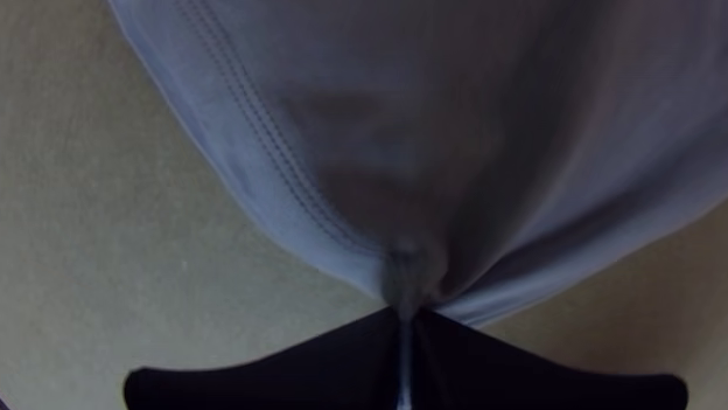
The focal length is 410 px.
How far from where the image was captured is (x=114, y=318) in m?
0.13

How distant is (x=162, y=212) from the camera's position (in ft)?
0.37

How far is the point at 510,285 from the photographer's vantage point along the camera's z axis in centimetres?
11.1

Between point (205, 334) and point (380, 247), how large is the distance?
7.0cm

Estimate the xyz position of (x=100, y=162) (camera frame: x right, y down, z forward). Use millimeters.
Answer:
(-85, -13, 110)

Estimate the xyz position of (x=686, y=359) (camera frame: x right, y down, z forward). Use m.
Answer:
(0.134, 0.066, 0.120)

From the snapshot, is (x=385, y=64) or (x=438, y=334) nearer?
(x=438, y=334)

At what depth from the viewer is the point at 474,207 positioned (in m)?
0.10

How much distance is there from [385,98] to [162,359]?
0.12 meters

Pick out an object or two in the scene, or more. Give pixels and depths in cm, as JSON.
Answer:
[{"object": "t-shirt", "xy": [431, 29], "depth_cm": 9.1}]

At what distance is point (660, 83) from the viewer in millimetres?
87

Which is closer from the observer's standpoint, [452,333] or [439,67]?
[452,333]

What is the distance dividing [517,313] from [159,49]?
131 millimetres

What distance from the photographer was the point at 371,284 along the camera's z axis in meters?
0.11

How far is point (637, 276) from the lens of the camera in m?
0.11

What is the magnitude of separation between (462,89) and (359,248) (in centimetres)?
5.0

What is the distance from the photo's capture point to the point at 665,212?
99mm

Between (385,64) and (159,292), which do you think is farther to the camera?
(159,292)
